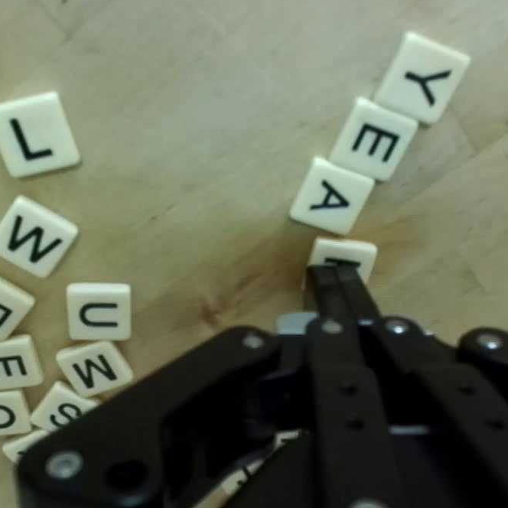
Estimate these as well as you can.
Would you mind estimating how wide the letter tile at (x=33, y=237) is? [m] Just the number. 0.019
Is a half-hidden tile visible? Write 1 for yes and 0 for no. 1
